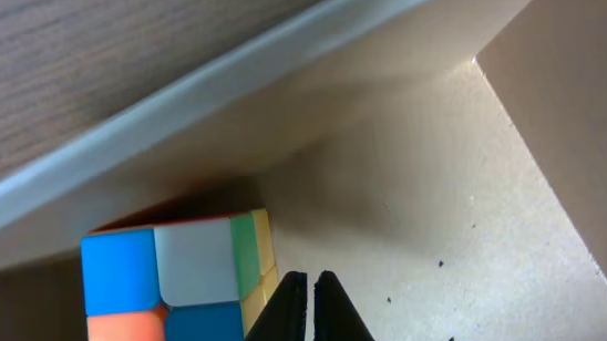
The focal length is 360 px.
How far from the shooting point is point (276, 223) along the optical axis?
156 mm

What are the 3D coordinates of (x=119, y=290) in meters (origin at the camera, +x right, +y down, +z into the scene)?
(-0.055, 0.036, 0.108)

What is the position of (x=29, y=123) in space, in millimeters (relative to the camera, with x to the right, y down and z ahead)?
(-135, -23, 175)

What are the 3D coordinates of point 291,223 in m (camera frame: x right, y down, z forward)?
(-0.005, 0.022, 0.155)

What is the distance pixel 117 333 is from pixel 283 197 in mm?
77

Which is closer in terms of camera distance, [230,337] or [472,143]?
[230,337]

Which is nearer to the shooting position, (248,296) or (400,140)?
(248,296)

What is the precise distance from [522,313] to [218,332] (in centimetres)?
11.8

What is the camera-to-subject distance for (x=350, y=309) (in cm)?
7.2

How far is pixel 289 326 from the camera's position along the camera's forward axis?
0.214 feet

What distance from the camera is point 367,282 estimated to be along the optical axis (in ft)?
0.491

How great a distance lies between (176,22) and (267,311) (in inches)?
5.85

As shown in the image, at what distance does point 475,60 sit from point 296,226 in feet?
0.338

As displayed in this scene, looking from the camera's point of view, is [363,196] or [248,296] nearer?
[248,296]

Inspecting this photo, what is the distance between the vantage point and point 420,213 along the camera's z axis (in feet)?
0.489

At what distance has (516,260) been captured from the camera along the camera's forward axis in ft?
0.471

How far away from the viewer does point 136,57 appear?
0.170 m

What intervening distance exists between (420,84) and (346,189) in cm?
5.4

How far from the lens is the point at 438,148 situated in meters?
0.150

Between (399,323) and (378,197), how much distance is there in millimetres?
52

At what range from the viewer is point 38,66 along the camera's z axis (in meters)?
0.176
